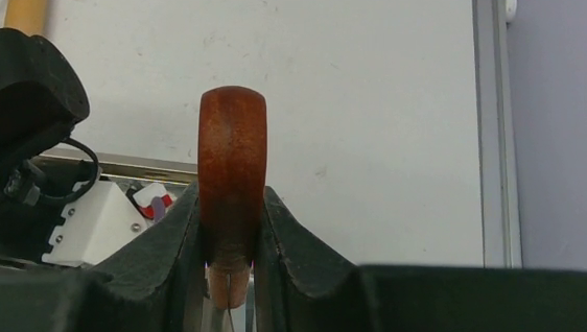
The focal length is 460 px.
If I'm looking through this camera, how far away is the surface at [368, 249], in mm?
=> I'd estimate 495 millimetres.
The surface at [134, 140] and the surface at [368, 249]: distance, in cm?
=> Around 28 centimetres.
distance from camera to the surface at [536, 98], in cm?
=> Depth: 59 centimetres.
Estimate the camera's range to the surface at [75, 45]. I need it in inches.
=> I'd estimate 20 inches.
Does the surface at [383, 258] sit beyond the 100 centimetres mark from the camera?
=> nope
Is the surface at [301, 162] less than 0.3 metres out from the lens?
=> nope
